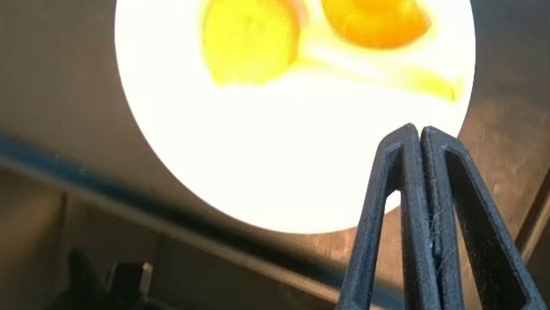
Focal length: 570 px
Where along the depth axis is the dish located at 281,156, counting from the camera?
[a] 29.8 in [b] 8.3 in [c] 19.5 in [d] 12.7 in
b
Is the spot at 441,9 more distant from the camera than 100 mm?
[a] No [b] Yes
b
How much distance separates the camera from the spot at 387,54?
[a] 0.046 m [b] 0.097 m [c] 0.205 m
c
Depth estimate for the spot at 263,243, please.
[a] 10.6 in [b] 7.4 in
a
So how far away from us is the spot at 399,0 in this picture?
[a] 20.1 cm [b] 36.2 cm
a
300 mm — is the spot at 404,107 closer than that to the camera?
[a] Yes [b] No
a
